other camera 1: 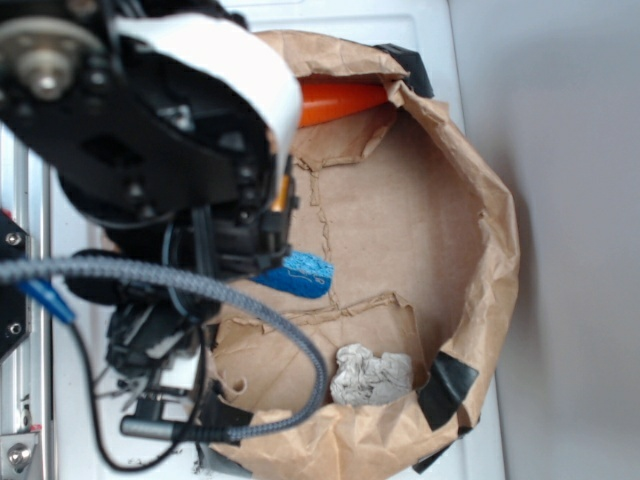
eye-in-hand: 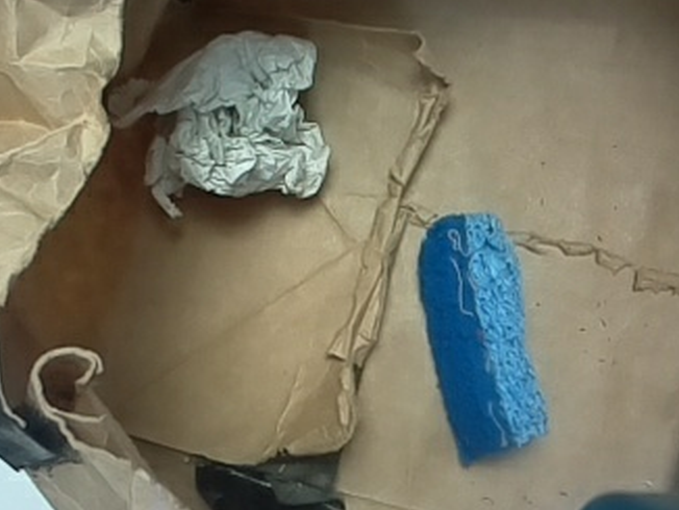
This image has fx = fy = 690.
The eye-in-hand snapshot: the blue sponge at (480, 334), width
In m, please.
0.030 m
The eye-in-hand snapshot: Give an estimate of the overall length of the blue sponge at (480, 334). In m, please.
0.068 m
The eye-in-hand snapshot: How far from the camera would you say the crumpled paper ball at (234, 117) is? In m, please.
0.208 m
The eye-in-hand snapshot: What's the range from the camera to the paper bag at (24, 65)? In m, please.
0.135 m
